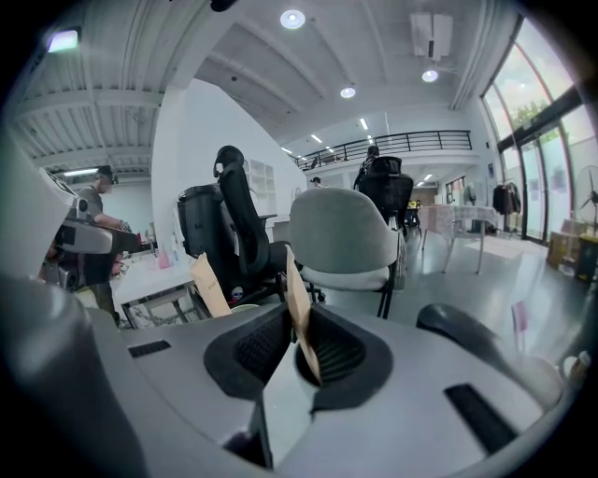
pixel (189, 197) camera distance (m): 1.0
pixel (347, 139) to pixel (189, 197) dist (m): 7.5
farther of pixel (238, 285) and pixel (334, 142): pixel (334, 142)
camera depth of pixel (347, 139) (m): 6.0
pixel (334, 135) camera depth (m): 5.9
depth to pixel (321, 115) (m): 5.0
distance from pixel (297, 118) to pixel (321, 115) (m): 1.1
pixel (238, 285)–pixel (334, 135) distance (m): 7.5
